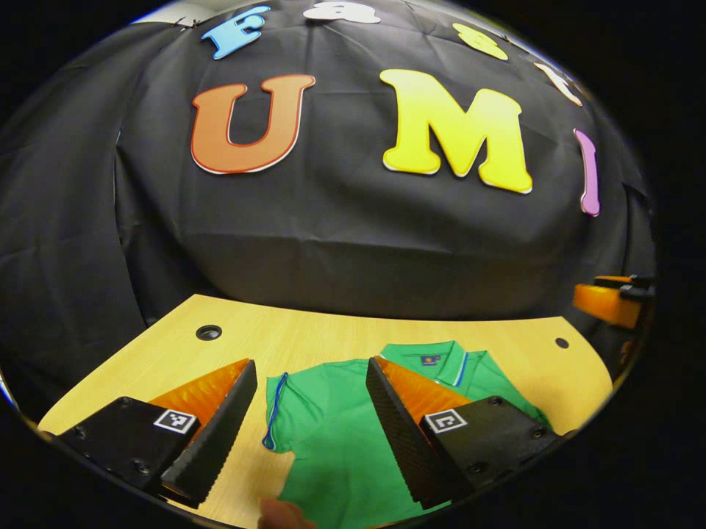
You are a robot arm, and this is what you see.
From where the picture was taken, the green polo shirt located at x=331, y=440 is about 19.6 cm away.
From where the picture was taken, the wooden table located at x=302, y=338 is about 39.4 cm away.
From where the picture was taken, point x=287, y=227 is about 44.5 cm away.
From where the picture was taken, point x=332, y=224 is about 44.1 cm away.
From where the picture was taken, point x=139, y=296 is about 46.1 cm away.
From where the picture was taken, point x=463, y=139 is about 38.0 cm away.
